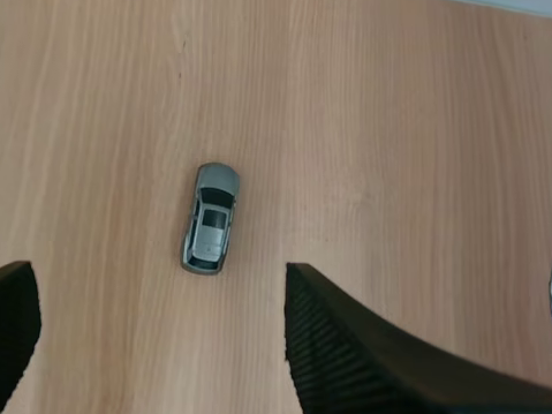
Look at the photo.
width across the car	2.4 centimeters
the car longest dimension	6.8 centimeters
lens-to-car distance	27.4 centimeters
